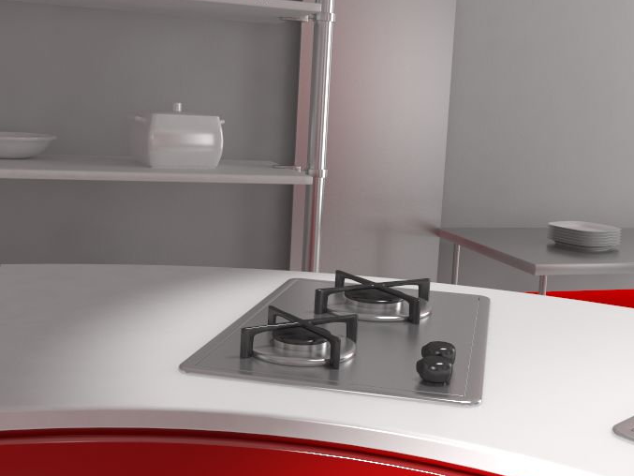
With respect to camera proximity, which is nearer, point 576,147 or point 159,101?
point 159,101

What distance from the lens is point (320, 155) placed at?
8.97 ft

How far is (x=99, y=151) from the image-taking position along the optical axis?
2.86m

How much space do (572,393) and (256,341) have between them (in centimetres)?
33

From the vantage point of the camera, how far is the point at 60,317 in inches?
39.9

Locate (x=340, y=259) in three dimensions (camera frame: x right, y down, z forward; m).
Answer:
(0.09, 0.08, 3.11)

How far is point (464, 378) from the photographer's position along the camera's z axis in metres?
0.84

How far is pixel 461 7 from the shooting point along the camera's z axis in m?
3.16

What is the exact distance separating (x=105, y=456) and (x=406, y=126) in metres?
2.48

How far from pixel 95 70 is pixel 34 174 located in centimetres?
67

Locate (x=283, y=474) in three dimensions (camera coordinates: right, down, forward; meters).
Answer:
(-0.03, 0.21, 0.75)

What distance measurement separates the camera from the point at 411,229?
3.18 metres

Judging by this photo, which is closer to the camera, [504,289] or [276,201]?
[276,201]

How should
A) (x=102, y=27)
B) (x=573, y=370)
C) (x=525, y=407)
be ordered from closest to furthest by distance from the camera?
(x=525, y=407)
(x=573, y=370)
(x=102, y=27)

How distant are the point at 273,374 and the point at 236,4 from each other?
1.72m

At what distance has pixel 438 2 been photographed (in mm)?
3050

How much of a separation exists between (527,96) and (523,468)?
2827 millimetres

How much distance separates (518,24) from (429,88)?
0.49 m

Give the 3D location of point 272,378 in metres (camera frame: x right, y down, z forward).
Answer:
(-0.04, 0.14, 0.82)

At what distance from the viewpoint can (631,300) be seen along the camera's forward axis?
4001 mm

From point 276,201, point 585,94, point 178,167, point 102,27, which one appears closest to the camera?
point 178,167

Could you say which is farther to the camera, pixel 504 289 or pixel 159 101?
pixel 504 289

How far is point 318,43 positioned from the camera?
105 inches
